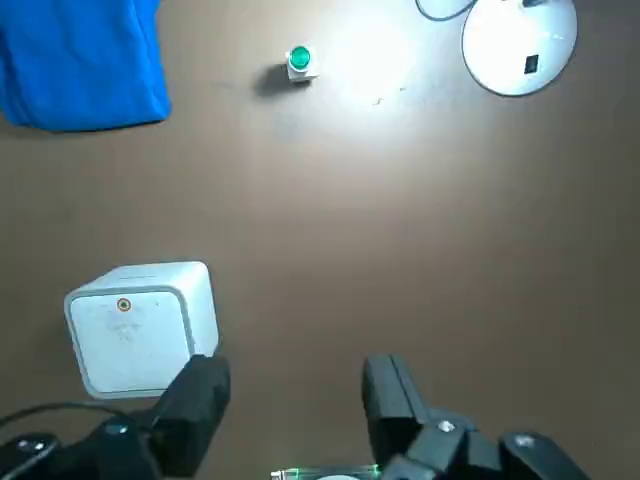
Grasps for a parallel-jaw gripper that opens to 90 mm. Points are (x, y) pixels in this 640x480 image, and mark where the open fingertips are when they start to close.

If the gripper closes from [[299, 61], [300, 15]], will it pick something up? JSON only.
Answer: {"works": false, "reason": "finger_hits_object"}

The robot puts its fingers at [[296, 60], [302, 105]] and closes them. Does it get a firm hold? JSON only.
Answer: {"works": false, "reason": "finger_hits_object"}

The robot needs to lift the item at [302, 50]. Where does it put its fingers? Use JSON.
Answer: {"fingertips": [[301, 42], [303, 86]]}

